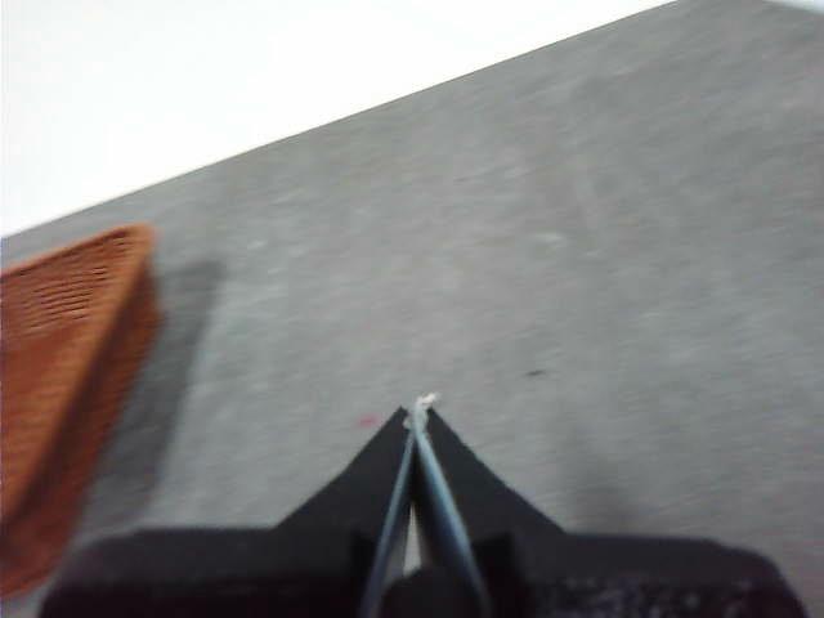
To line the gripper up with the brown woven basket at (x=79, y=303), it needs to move 26.3 cm to the left.
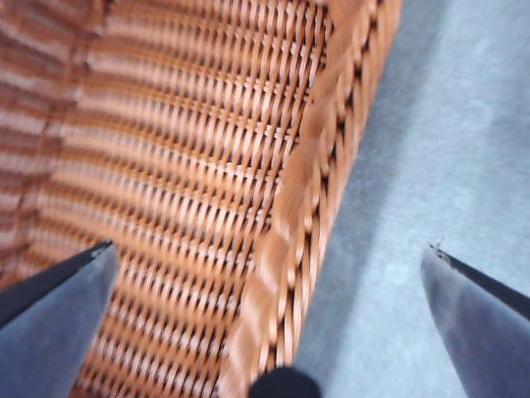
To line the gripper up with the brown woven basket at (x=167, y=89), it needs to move 5.8 cm to the left.
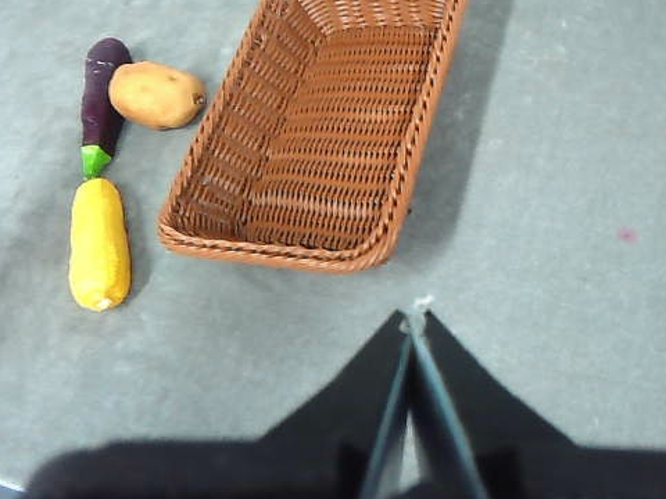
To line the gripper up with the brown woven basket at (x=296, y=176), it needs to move 9.9 cm to the left.
